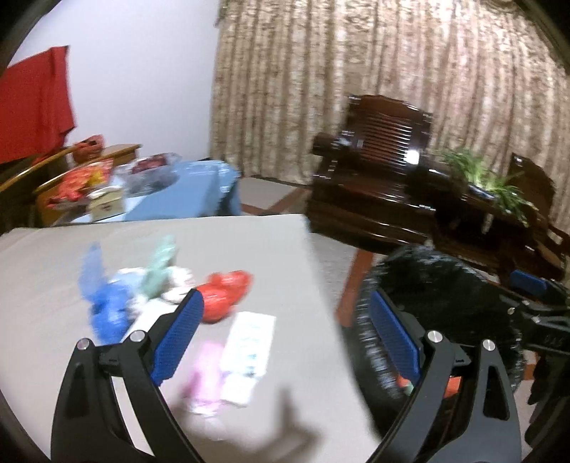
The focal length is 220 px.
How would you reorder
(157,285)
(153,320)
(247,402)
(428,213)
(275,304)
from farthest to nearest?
(428,213)
(275,304)
(157,285)
(153,320)
(247,402)

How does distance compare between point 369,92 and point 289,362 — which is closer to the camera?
point 289,362

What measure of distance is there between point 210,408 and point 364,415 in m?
0.166

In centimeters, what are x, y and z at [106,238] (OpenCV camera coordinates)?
(-43.6, 1.0, 39.6)

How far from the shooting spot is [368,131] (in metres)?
1.541

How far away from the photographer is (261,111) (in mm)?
2001

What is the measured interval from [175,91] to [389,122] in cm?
200.2

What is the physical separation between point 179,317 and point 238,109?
2.477 meters

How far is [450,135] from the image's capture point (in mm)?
1313

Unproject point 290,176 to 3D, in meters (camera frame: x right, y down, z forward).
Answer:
(0.036, -0.603, 2.235)

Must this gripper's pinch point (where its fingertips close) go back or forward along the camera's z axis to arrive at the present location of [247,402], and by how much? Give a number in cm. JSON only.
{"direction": "forward", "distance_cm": 4.9}

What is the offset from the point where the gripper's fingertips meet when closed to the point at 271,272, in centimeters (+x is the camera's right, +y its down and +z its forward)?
(-2.6, 3.0, 23.6)

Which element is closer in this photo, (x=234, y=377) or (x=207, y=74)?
(x=234, y=377)

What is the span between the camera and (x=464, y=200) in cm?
106.9

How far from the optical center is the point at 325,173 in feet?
4.216

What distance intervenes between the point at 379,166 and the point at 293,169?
36.39 inches

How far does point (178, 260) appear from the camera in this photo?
0.366 metres

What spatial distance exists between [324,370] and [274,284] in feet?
0.528

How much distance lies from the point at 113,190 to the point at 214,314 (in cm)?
51.0

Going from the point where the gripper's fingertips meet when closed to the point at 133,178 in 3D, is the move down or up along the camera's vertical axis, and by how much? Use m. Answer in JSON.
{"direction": "up", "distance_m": 0.218}

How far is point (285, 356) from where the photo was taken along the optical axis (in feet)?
0.775

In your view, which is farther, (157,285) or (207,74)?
(207,74)

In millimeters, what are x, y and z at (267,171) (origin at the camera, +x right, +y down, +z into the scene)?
(-212, -669, 2294)

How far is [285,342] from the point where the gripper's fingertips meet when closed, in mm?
161

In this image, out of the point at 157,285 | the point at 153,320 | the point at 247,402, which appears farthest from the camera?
the point at 157,285

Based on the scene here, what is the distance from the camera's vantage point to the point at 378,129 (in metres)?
1.502

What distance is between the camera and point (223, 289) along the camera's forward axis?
27.9 cm
